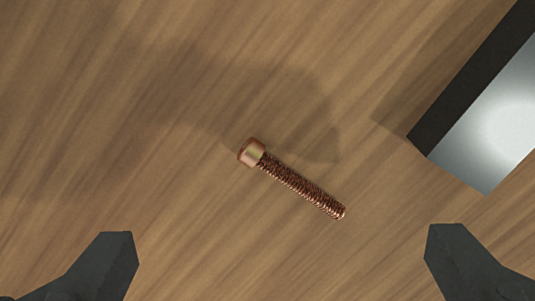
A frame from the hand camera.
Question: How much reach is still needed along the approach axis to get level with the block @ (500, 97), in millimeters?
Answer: 19

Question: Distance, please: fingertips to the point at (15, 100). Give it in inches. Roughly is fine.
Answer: 4

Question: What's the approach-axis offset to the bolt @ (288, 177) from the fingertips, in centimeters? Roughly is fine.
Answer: 3

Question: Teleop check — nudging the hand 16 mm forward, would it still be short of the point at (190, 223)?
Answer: yes

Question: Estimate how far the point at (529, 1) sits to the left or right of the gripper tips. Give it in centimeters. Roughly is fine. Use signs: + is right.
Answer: 7

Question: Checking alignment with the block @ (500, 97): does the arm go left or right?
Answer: right

